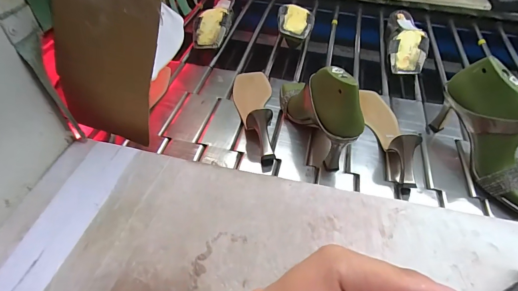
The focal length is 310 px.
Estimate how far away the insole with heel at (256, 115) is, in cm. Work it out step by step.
Edges: (259, 72), (264, 171)
Actual span: about 18.3 cm
Apparent span = sqrt((264 - 259)^2 + (171 - 72)^2) = 99 px
Depth = focal length * actual span / apparent span = 310 * 18.3 / 99 = 57.3 cm
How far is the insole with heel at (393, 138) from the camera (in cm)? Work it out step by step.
Edges: (365, 90), (407, 200)
Actual span: about 20.7 cm
Apparent span = sqrt((407 - 365)^2 + (200 - 90)^2) = 118 px
Depth = focal length * actual span / apparent span = 310 * 20.7 / 118 = 54.4 cm
